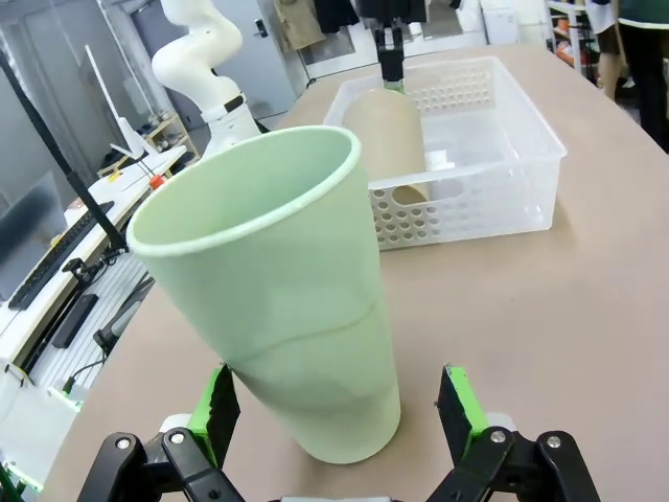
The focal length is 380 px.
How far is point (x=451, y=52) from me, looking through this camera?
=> About 79.1 cm.
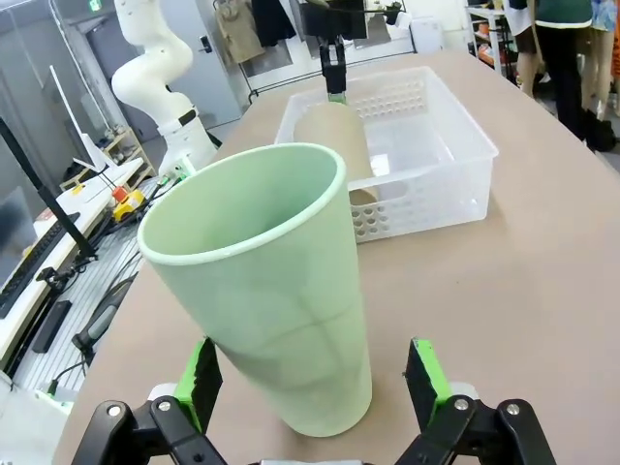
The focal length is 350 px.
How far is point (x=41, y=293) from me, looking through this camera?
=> About 70.9 cm.
